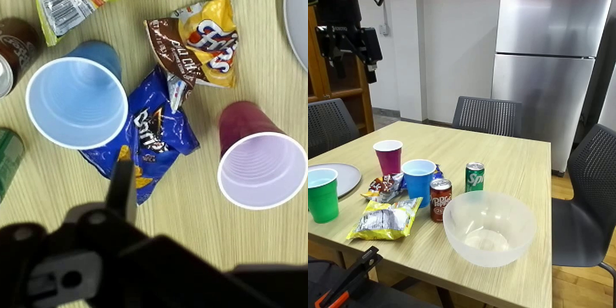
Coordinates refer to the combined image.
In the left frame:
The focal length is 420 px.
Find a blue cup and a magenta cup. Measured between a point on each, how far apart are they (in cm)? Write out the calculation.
Blue cup: at (77, 97), depth ≈ 45.4 cm
Magenta cup: at (260, 160), depth ≈ 49.7 cm
Difference across the image ≈ 22.0 cm
Depth difference = 49.7 - 45.4 = 4.3 cm
Straight-line distance = √(difference across the image² + depth difference²) = √(22.0² + 4.3²) = 22.4 cm
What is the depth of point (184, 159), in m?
0.553
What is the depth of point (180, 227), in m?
0.606
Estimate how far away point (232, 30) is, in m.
0.460
